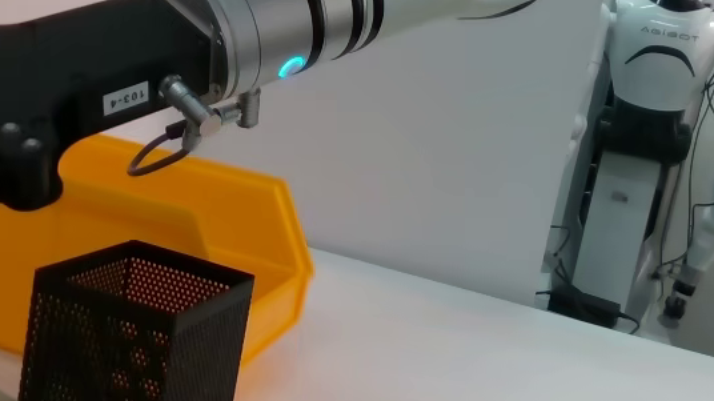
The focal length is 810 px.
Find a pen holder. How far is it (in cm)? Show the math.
Pixel: (133, 360)
Edge pixels: (25, 336), (239, 365)
Span in pixels = √((239 − 25)² + (365 − 336)²) = 216 px
True span ≈ 9.8 cm
Distance from the camera = focal length × true span ÷ span in pixels = 810 × 9.8 ÷ 216 = 36.8 cm
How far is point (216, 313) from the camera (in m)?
0.363
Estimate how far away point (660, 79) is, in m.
2.295
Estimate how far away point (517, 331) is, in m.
0.738
